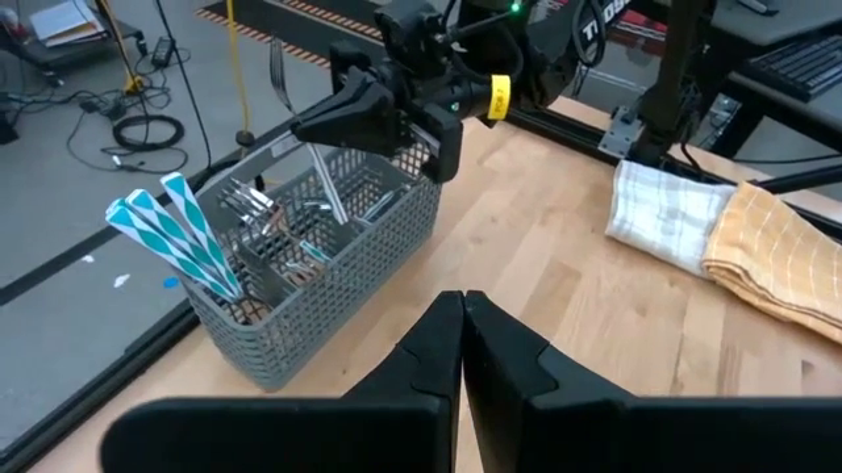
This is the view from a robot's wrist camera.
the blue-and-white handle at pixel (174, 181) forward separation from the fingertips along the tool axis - 19.7cm
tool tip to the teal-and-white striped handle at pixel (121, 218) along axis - 17.8cm
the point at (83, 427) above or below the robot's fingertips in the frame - Below
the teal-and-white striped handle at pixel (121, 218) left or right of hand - Left
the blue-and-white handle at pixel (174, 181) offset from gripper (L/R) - Left: 18.7cm
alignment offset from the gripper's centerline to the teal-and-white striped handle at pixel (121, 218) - Left: 21.7cm, down: 2.9cm
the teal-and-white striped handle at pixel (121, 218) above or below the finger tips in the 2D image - Above
